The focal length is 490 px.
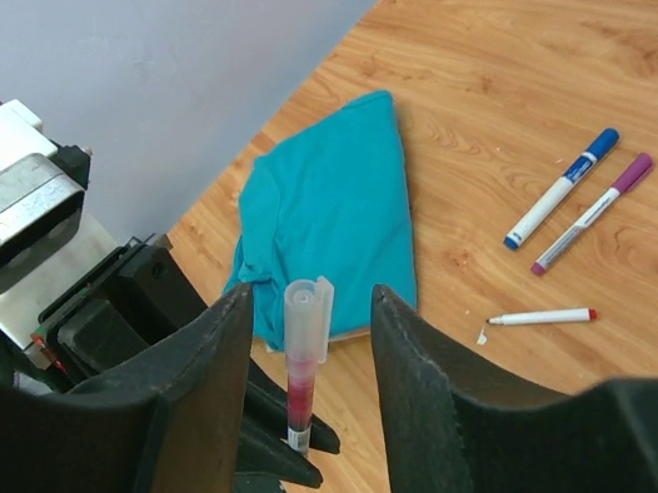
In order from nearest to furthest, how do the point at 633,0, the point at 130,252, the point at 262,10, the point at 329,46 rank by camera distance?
the point at 130,252 < the point at 633,0 < the point at 262,10 < the point at 329,46

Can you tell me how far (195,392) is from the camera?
2.97 inches

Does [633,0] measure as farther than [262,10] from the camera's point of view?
No

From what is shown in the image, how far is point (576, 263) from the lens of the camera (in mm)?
422

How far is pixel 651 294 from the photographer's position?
38.3 cm

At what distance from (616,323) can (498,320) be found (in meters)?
0.09

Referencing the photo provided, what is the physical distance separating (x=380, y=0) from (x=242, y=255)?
0.47 meters

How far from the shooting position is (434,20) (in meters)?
0.67

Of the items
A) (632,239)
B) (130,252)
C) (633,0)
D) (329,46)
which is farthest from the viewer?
(329,46)

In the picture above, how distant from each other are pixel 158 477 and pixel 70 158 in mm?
164

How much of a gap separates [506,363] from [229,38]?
588 mm

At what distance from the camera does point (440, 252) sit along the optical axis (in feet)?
1.62

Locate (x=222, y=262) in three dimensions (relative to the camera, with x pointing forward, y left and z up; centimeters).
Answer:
(65.4, 14.4, -2.1)

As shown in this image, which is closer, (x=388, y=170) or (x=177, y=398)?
(x=177, y=398)

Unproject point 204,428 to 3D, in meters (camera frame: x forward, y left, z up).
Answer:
(0.081, 0.021, -0.030)

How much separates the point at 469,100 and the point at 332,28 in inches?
13.50

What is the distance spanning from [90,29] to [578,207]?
60.9cm

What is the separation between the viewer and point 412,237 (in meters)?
0.51

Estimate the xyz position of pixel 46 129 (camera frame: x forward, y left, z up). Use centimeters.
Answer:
(63.3, 37.9, 15.7)

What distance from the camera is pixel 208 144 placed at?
30.65 inches

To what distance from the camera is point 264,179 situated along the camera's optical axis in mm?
628

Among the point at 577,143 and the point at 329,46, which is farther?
the point at 329,46

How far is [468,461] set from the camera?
56 mm
